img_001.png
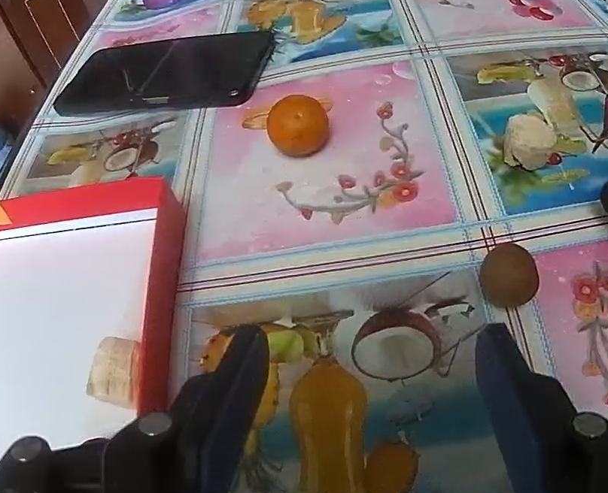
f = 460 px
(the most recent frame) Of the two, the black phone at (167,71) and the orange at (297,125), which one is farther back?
the black phone
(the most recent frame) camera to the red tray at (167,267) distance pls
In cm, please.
around 20.1 centimetres
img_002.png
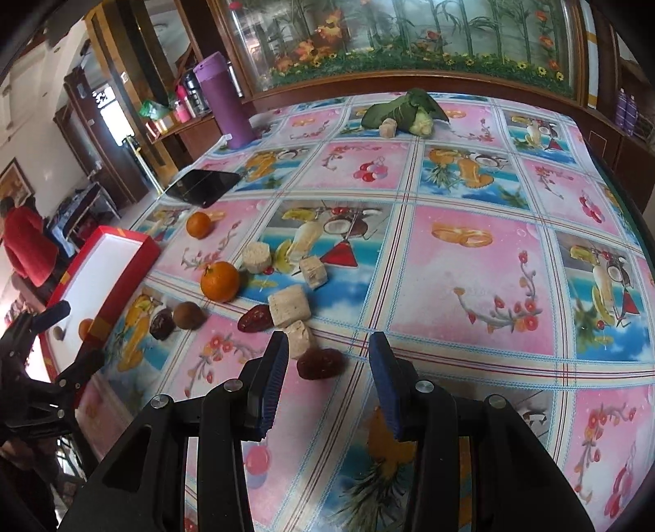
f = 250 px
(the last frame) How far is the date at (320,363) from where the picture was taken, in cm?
around 13.8 centimetres
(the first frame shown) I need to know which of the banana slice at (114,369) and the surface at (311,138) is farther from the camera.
the surface at (311,138)
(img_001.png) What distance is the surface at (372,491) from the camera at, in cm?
around 14.4 centimetres
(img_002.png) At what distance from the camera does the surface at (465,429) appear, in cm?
around 6.1 centimetres
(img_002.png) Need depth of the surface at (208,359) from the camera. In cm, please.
around 17.2 centimetres
